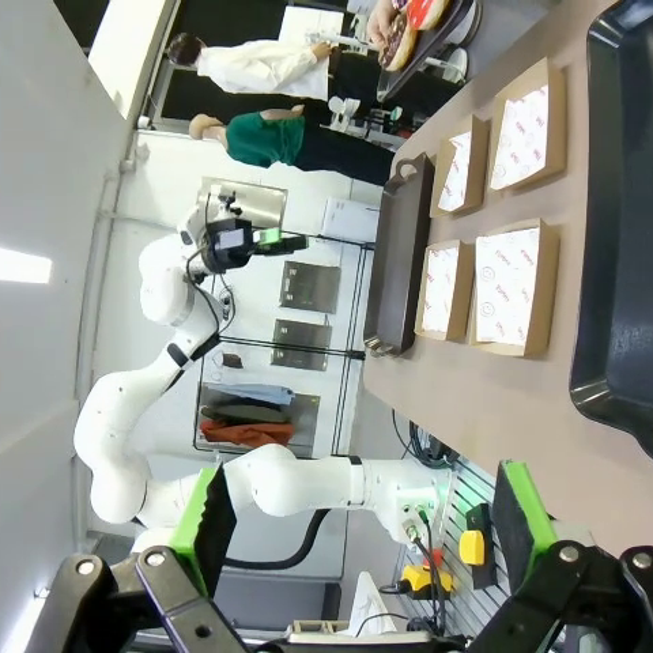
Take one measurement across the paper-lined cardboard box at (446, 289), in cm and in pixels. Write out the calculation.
Real size ≈ 14.6 cm
Endpoints: (439, 339), (453, 241)
Size in the image = √((453 - 439)² + (339 - 241)²) = 99 px
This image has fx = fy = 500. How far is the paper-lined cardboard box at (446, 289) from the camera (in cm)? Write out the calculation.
Distance = focal length × real size / size in the image = 500 × 14.6 / 99 = 73.7 cm
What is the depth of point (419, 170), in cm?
91.7
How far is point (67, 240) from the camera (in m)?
3.142
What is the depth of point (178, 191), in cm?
411.9
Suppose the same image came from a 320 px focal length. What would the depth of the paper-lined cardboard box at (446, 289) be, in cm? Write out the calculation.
Distance = focal length × real size / size in the image = 320 × 14.6 / 99 = 47.2 cm
